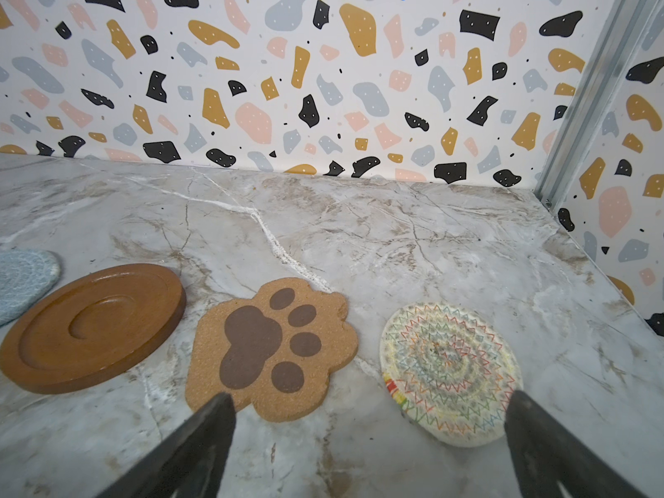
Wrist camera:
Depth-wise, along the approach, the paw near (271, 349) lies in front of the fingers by 9.6 centimeters.
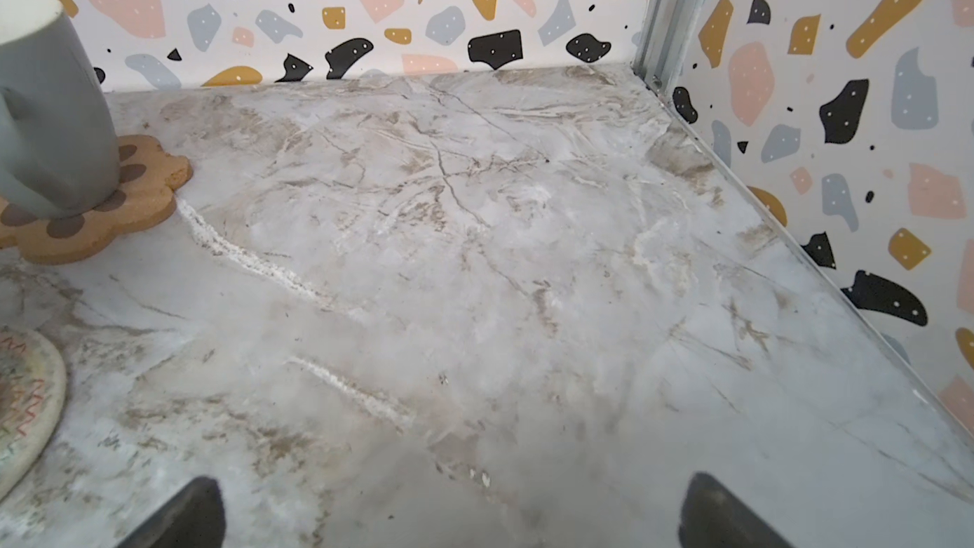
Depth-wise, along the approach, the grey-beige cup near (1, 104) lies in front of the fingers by 15.1 centimeters.
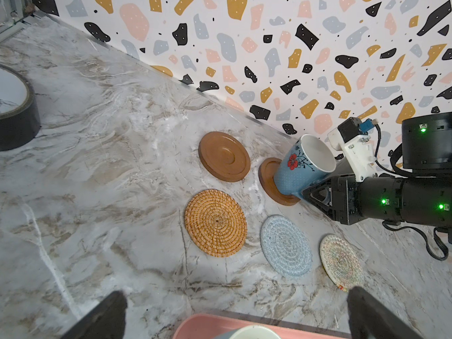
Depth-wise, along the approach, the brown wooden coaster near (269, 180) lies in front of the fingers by 35.0 centimeters.
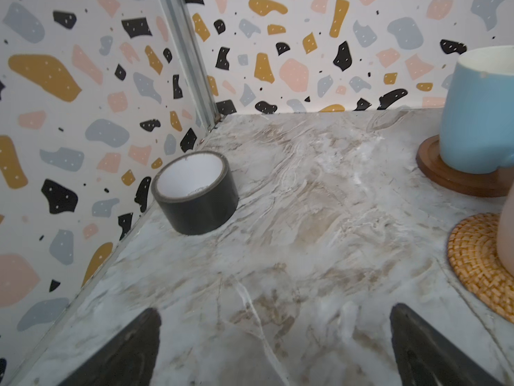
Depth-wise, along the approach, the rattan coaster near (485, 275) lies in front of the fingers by 7.5 centimeters.
